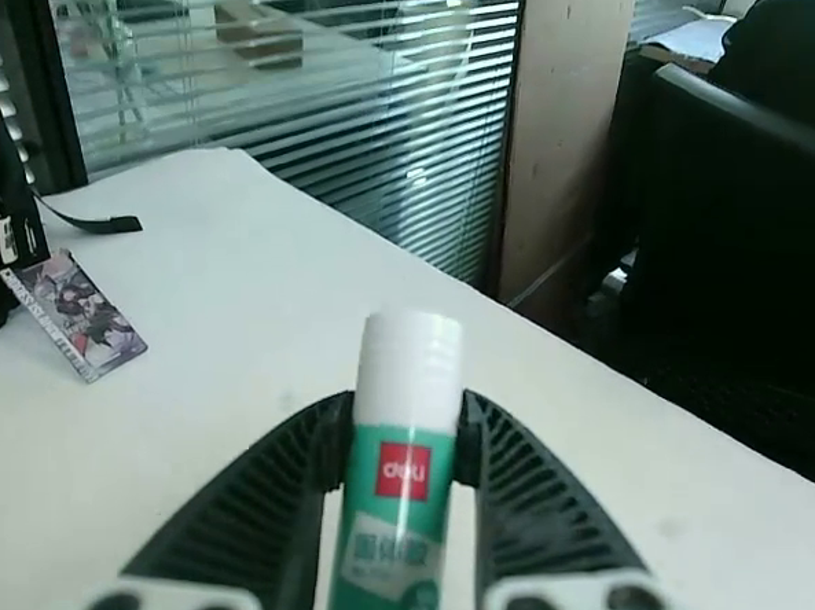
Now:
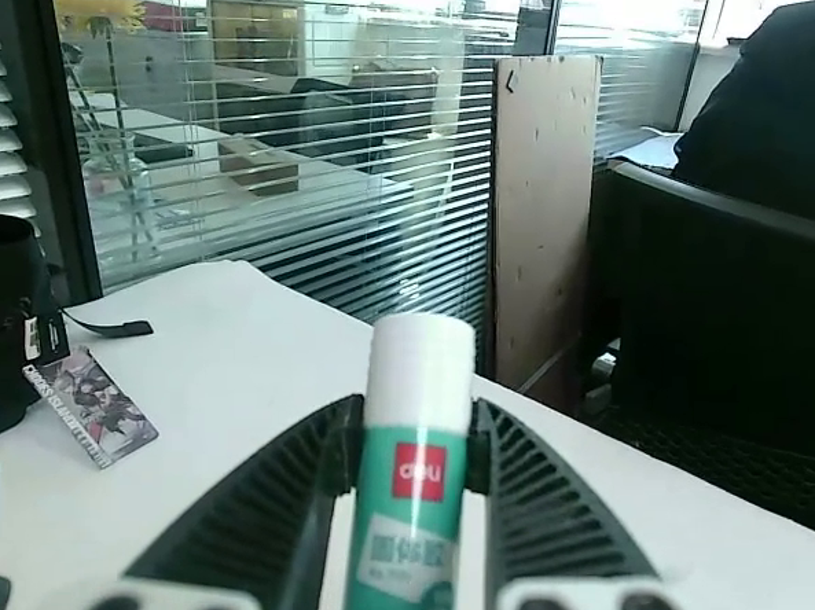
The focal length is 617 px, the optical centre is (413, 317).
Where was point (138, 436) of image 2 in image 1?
[126, 349]
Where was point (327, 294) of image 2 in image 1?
[330, 185]
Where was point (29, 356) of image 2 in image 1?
[5, 260]
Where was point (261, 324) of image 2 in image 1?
[259, 226]
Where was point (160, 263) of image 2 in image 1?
[150, 146]
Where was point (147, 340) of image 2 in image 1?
[136, 237]
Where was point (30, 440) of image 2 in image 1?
[12, 348]
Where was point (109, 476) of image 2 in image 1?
[96, 392]
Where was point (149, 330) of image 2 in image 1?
[137, 227]
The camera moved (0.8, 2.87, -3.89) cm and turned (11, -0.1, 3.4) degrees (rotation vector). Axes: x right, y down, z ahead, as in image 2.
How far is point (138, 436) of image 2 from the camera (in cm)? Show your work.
Same point in image 1: (126, 349)
Lens distortion: small
Without the rotation = (126, 349) rotated by (-11, 0.1, -3.4) degrees = (124, 488)
Disparity in y = 488 − 436 = 52 px
Pixels from centre = 488 − 317 = 171 px
Depth = (focal length × move down − pixels from centre × move ahead) / disparity = (617 × 2.87 − 171 × (-3.89)) / 52 = (1770.79 − (-665.19)) / 52 = 2435.98 / 52 = 46.8 cm
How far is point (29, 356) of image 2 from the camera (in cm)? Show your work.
Same point in image 1: (5, 260)
Lens distortion: small
Without the rotation = (5, 260) rotated by (-11, 0.1, -3.4) degrees = (6, 403)
Disparity in y = 403 − 356 = 47 px
Pixels from centre = 403 − 317 = 86 px
Depth = (focal length × move down − pixels from centre × move ahead) / disparity = (617 × 2.87 − 86 × (-3.89)) / 47 = (1770.79 − (-334.54)) / 47 = 2105.33 / 47 = 44.8 cm
